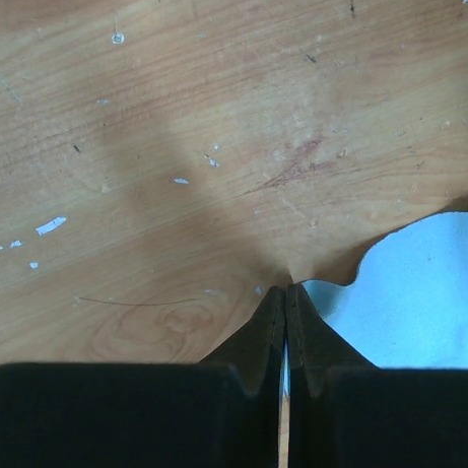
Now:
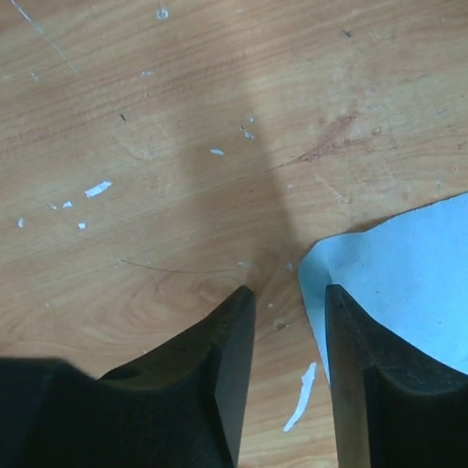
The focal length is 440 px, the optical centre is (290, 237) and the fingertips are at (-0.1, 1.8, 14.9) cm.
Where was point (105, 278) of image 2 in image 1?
[62, 318]
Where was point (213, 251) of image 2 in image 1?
[180, 281]
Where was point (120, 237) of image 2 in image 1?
[77, 273]
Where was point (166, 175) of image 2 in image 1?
[128, 207]
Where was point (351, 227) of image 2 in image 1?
[319, 251]
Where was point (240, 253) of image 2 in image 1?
[207, 281]
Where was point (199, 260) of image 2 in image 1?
[165, 291]
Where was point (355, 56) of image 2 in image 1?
[320, 81]
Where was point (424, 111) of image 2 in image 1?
[386, 133]
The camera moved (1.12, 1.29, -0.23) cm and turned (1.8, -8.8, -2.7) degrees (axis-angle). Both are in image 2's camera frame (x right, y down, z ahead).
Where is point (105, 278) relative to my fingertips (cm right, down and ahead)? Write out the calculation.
Match in image 1: (62, 318)
Lens distortion: small
With the camera's turn undone = (62, 318) rotated by (-1.8, 8.8, 2.7) degrees = (137, 318)
Shift in y = 318 - 278 = 40 px
Pixels from centre = 318 - 237 = 81 px
Depth = (focal length * move down - pixels from centre * move ahead) / shift = (440 * 1.29 - 81 * (-0.23)) / 40 = (567.6 - (-18.63)) / 40 = 586.23 / 40 = 14.7 cm
Right of the camera = (x - centre x) * depth / focal length = (105 - 290) * 14.7 / 440 = -6.2 cm
Down from the camera = (y - centre y) * depth / focal length = (278 - 237) * 14.7 / 440 = 1.4 cm
From the fingertips = (right, down, depth) - fingertips = (-6.2, 1.4, 14.7) - (-0.1, 1.8, 14.9) = (-6.1, -0.4, -0.2) cm
Between the fingers? no
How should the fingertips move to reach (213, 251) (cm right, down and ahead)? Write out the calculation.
Match in image 1: (180, 281)
Lens distortion: small
With the camera's turn undone = (180, 281) rotated by (-1.8, 8.8, 2.7) degrees = (247, 290)
Shift in y = 290 - 251 = 39 px
Pixels from centre = 290 - 237 = 53 px
Depth = (focal length * move down - pixels from centre * move ahead) / shift = (440 * 1.29 - 53 * (-0.23)) / 39 = (567.6 - (-12.19)) / 39 = 579.79 / 39 = 14.9 cm
Right of the camera = (x - centre x) * depth / focal length = (213 - 290) * 14.9 / 440 = -2.6 cm
Down from the camera = (y - centre y) * depth / focal length = (251 - 237) * 14.9 / 440 = 0.5 cm
From the fingertips = (right, down, depth) - fingertips = (-2.6, 0.5, 14.9) - (-0.1, 1.8, 14.9) = (-2.5, -1.3, 0.0) cm
Between the fingers? maybe
